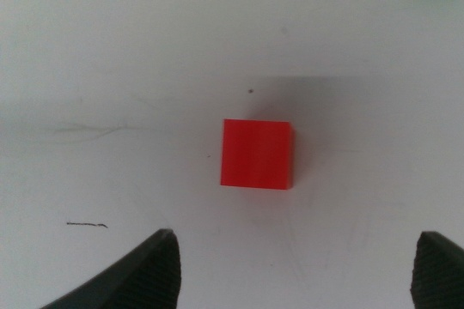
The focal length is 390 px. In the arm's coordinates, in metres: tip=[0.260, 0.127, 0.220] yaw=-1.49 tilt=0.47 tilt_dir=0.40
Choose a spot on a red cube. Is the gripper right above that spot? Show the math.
Red cube: pixel (256, 155)
Where the gripper would land: (321, 215)
Offset right in the picture ≈ -0.045 m
Offset up in the picture ≈ 0.046 m
Picture right, in the arm's axes = (cos(yaw), sin(yaw)) = (cos(-1.49), sin(-1.49)) = (0.081, -0.997)
Picture up, in the arm's axes = (-sin(yaw), cos(yaw)) = (0.997, 0.081)
Move = offset right * picture right + offset up * picture up = -0.045 * (0.081, -0.997) + 0.046 * (0.997, 0.081) = (0.042, 0.049) m
New position = tip + move = (0.260, 0.127) + (0.042, 0.049) = (0.302, 0.176) m
Distance to move = sqrt(0.042^2 + 0.049^2) = 0.065 m
Lined up (within 0.02 m)? 0.065 >= 0.02, so no
